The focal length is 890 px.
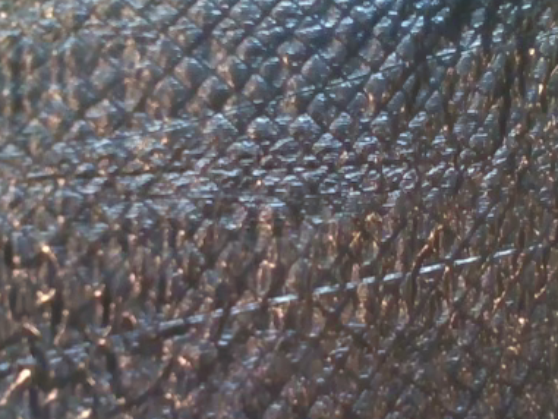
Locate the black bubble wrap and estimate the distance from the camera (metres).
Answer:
(289, 195), 0.247 metres

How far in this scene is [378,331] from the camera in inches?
9.44

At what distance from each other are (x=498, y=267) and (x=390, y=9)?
0.277ft

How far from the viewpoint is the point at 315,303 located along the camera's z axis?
23.8 centimetres

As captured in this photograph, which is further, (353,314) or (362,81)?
(362,81)

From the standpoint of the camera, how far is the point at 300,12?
0.267 meters

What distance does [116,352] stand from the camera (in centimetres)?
22.3

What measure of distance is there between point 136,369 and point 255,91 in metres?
0.085

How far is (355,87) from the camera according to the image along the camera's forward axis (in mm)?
263

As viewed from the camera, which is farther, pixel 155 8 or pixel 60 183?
pixel 155 8

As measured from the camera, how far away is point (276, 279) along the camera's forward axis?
238 millimetres

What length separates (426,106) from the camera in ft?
0.877

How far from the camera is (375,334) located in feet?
0.785

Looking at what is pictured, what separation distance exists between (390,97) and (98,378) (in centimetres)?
11.7

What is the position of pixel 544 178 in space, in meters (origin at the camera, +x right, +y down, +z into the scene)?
(0.079, -0.009, 0.269)

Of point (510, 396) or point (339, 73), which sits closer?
point (510, 396)

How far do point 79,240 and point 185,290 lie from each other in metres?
0.030

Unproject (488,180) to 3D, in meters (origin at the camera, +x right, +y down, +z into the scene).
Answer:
(0.062, -0.008, 0.264)
